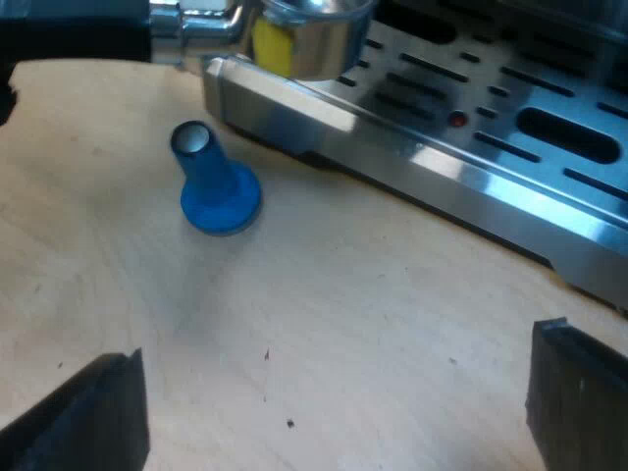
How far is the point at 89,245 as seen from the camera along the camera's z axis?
1.252 ft

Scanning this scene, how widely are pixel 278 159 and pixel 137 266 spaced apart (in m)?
0.113

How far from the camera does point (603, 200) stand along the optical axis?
30.1 centimetres

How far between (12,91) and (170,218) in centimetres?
15.6

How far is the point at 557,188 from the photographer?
12.09 inches

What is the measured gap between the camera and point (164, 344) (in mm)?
348

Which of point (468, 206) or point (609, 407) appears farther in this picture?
point (468, 206)

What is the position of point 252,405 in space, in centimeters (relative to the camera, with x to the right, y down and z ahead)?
(-3.8, 8.7, 32.8)

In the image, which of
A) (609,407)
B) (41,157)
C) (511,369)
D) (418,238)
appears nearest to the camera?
(609,407)

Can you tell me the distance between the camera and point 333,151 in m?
0.357

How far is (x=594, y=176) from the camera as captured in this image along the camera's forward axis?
30.8 cm

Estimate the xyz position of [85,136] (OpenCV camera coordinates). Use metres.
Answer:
(-0.165, -0.076, 0.420)

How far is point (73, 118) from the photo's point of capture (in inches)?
16.87

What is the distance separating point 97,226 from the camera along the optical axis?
0.387 metres

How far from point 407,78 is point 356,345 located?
6.11 inches

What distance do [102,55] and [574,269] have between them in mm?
248

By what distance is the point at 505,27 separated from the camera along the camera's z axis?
1.162ft

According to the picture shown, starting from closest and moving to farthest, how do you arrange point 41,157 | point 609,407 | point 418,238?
point 609,407 → point 418,238 → point 41,157

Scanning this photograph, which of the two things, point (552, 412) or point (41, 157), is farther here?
point (41, 157)

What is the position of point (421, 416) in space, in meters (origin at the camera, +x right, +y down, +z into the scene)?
(0.052, 0.090, 0.318)

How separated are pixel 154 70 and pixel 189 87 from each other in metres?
0.033

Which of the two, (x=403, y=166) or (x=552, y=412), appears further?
(x=403, y=166)

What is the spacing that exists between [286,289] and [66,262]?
14.1cm
